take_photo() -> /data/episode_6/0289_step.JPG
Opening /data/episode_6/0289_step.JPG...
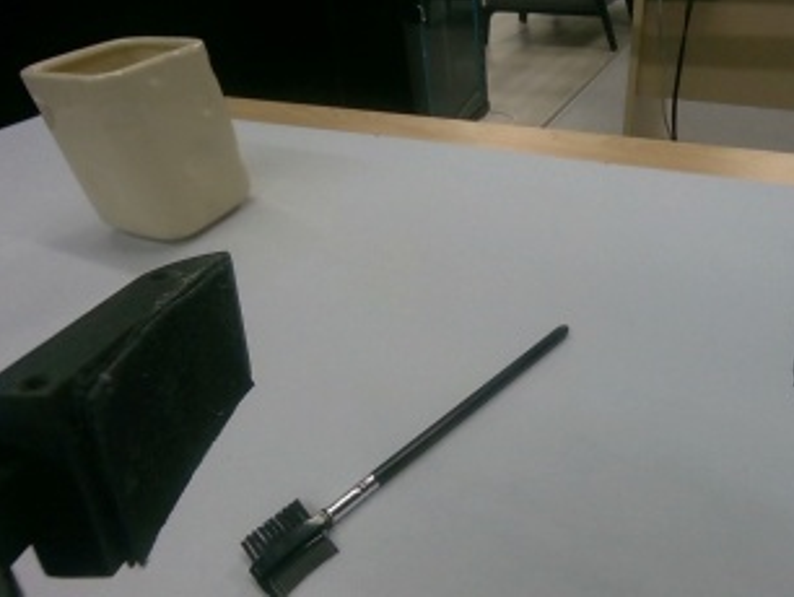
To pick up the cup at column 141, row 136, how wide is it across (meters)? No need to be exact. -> 0.10 meters
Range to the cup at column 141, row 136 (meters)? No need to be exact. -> 0.32 meters
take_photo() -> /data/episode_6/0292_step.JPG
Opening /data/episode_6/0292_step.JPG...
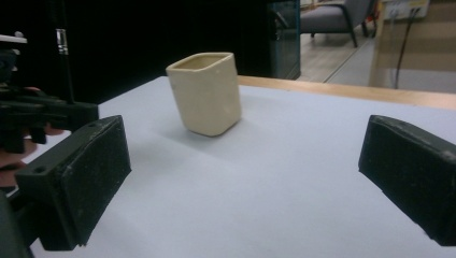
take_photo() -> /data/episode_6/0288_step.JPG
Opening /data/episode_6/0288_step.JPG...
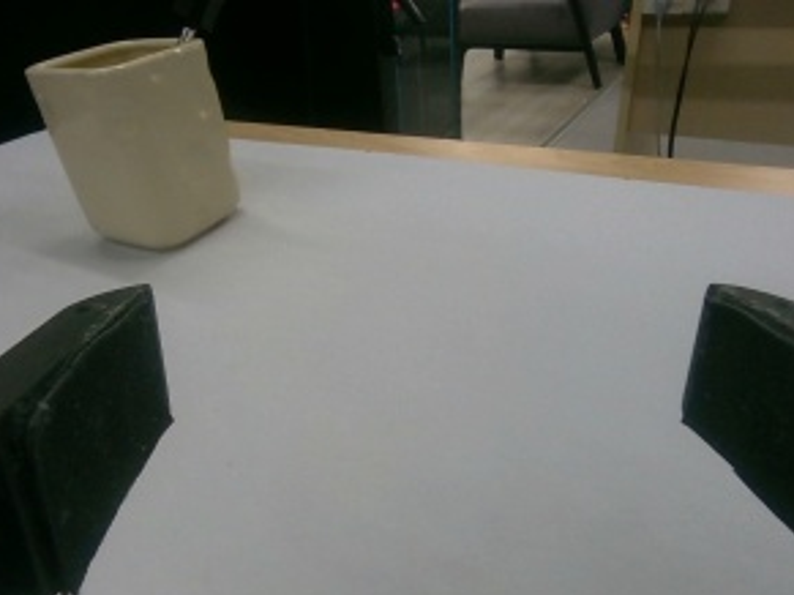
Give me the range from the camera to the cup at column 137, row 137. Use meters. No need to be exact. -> 0.32 meters
